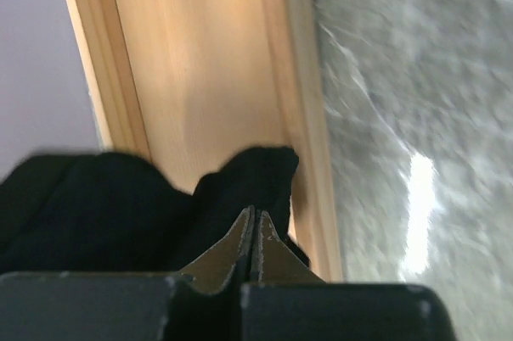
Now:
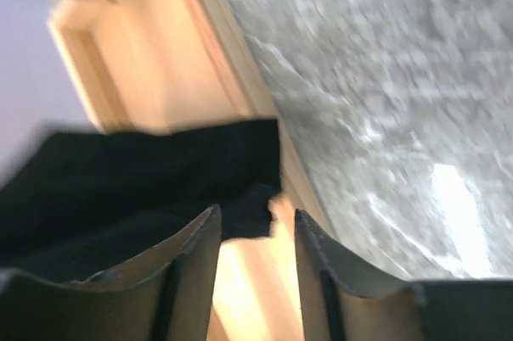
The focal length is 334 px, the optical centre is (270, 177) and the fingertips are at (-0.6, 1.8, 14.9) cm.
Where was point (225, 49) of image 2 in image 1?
[293, 42]
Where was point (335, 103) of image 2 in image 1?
[404, 152]
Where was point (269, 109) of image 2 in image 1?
[319, 126]
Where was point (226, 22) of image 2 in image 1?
out of view
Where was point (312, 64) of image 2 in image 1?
[392, 96]
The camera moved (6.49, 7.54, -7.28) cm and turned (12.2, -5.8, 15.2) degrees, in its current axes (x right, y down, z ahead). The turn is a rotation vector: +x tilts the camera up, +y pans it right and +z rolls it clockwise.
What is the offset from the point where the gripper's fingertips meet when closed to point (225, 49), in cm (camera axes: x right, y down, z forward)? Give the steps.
Match in image 1: (293, 42)
Lens distortion: small
With the camera's turn undone = (293, 42) rotated by (-12.2, 5.8, -15.2) degrees = (299, 112)
Disparity in x = 299 − 225 = 74 px
Pixels from centre = 299 − 270 = 29 px
Depth = (focal length × move right − pixels from centre × move ahead) ÷ disparity = (334 × 6.49 − 29 × (-7.28)) ÷ 74 = (2167.66 − (-211.12)) ÷ 74 = 2378.78 ÷ 74 = 32.1 cm
Right of the camera ≈ -4.4 cm
Down from the camera ≈ -12.5 cm
From the fingertips = (right, down, depth) − fingertips = (-4.4, -12.5, 32.1) − (-0.6, 1.8, 14.9) = (-3.8, -14.3, 17.2) cm
Would closing now pinch that exact spot? no
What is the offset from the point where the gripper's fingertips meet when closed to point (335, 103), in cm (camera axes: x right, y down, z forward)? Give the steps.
Match in image 1: (404, 152)
Lens distortion: small
With the camera's turn undone = (404, 152) rotated by (-12.2, 5.8, -15.2) degrees = (442, 183)
Disparity in x = 442 − 335 = 107 px
Pixels from centre = 442 − 270 = 172 px
Depth = (focal length × move right − pixels from centre × move ahead) ÷ disparity = (334 × 6.49 − 172 × (-7.28)) ÷ 107 = (2167.66 − (-1252.16)) ÷ 107 = 3419.82 ÷ 107 = 32.0 cm
Right of the camera = (x − centre x) × depth ÷ focal length = (335 − 270) × 32.0 ÷ 334 = 6.2 cm
Down from the camera = (y − centre y) × depth ÷ focal length = (103 − 177) × 32.0 ÷ 334 = -7.1 cm
From the fingertips = (right, down, depth) − fingertips = (6.2, -7.1, 32.0) − (-0.6, 1.8, 14.9) = (6.8, -8.9, 17.1) cm
Would closing now pinch that exact spot? no
